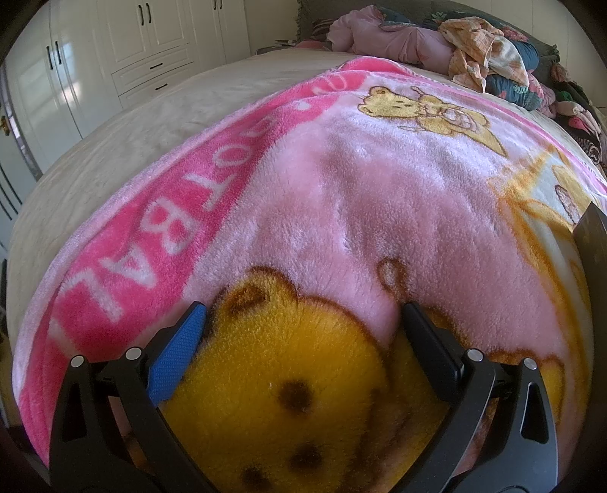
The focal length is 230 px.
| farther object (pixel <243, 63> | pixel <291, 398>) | Pixel <243, 63> |
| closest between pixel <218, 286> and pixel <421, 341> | Pixel <421, 341> |
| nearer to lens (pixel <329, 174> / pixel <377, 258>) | Pixel <377, 258> |
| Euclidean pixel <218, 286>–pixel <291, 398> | 5.8 centimeters |
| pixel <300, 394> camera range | 7.0 centimeters |
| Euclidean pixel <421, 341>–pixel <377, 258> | 4.5 centimeters |
